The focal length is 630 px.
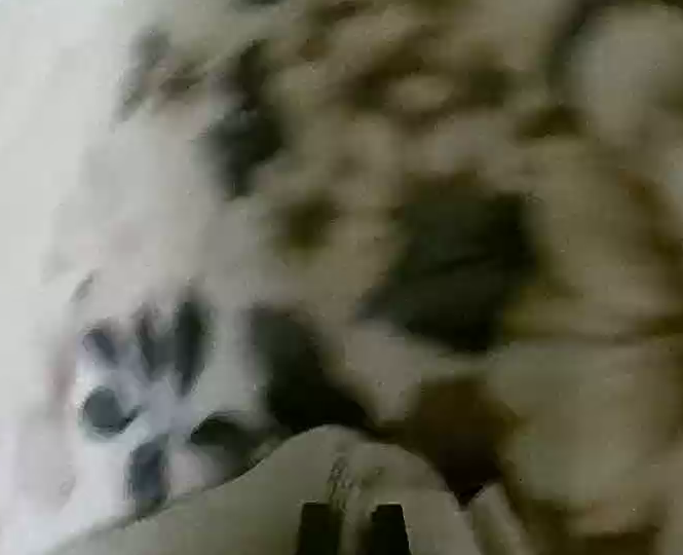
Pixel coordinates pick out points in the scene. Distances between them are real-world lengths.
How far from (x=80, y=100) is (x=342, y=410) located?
0.18 m

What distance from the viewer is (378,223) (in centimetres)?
17.9

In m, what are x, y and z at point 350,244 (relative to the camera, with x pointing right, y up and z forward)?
(0.003, 0.009, 0.183)

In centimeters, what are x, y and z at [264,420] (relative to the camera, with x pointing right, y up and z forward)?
(-2.3, -4.2, 18.7)

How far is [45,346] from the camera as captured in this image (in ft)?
0.81

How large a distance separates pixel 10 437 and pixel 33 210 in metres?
0.10

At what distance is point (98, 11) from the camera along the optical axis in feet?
0.88

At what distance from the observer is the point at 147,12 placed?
0.25 metres

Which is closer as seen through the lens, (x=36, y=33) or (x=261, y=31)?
(x=261, y=31)

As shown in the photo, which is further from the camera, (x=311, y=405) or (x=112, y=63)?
(x=112, y=63)

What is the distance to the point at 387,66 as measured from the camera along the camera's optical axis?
186 mm

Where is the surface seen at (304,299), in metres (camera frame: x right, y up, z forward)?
(-0.011, -0.006, 0.187)

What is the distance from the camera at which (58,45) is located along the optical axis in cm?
28.0

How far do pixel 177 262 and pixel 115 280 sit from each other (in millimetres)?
32

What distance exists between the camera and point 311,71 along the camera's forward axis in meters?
0.20

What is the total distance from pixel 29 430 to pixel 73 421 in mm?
32

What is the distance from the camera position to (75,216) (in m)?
0.25

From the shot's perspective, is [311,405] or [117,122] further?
[117,122]

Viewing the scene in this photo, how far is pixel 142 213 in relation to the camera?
228mm

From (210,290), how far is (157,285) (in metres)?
0.03
